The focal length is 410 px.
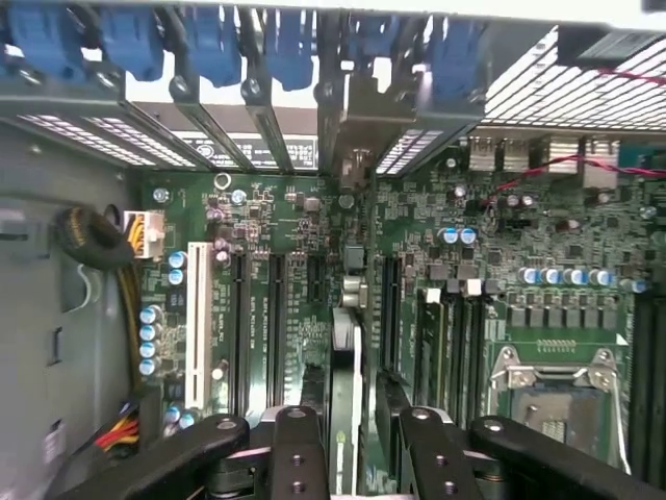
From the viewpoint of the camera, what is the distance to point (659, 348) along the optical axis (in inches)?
9.03

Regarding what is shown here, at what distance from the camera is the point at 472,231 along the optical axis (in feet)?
0.717

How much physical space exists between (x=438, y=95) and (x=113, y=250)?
141 millimetres

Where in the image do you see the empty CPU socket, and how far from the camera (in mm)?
(557, 391), 228 mm

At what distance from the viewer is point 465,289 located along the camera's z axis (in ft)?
0.693

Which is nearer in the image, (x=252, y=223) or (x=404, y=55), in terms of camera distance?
(x=404, y=55)

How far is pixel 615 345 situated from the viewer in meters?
0.230

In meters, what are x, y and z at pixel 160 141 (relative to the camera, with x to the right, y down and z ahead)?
(-0.066, -0.044, 0.158)

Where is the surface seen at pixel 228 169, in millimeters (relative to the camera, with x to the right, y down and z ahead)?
(-54, -45, 215)

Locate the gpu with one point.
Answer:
(344, 353)

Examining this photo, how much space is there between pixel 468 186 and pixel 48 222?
19.8 cm

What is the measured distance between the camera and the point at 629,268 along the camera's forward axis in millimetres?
229

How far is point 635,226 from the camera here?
0.752 ft

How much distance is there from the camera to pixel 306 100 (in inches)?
4.58

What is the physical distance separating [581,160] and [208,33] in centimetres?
18.1

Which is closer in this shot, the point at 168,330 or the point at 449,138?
the point at 449,138

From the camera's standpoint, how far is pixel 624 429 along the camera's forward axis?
0.755ft

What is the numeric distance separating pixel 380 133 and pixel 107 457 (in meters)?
0.177

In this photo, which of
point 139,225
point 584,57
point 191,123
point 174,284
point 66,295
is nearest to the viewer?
point 584,57
